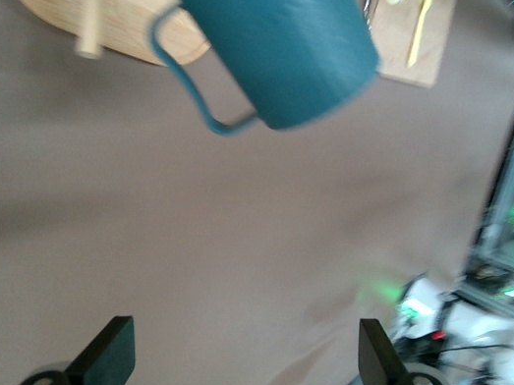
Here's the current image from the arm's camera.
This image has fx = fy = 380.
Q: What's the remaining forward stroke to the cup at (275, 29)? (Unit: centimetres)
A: 1.9 cm
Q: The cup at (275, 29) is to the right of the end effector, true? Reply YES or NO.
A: YES
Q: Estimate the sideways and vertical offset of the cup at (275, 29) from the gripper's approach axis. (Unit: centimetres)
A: right: 1.2 cm and up: 12.9 cm
